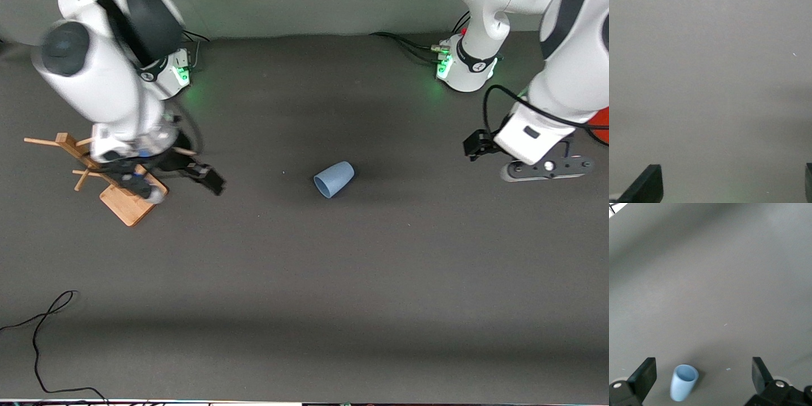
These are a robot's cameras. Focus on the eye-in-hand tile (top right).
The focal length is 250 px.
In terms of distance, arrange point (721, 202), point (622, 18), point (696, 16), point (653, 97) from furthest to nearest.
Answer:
point (721, 202) > point (653, 97) > point (622, 18) > point (696, 16)

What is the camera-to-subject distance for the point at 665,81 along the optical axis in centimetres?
56.9

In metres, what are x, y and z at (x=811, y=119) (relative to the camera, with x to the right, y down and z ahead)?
(0.224, 0.040, 0.523)

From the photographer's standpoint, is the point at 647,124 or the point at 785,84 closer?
the point at 785,84

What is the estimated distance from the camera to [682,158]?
0.623m

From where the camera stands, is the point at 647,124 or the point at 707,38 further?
the point at 647,124

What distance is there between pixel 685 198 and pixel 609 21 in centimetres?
45.9

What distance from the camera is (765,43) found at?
1.618 feet

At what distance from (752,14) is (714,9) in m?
0.077

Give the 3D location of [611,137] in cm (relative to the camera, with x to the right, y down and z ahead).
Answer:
(-23.8, 8.6, 64.6)

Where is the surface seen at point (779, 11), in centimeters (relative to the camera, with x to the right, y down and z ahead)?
(13.7, -18.0, 46.7)

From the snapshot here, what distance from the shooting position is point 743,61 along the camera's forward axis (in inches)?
20.28

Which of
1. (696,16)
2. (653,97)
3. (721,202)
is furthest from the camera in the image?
(721,202)

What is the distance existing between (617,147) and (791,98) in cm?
43.9

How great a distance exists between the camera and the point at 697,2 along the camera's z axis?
49.9cm

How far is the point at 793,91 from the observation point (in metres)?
0.512

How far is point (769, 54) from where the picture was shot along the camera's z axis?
0.499 m

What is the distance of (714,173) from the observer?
2.026ft

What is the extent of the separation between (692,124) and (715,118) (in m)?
0.056

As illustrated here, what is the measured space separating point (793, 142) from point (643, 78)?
0.368 metres

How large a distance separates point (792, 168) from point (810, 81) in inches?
8.37

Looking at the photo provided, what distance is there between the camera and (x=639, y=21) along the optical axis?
21.18 inches

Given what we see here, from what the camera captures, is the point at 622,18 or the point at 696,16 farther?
the point at 622,18
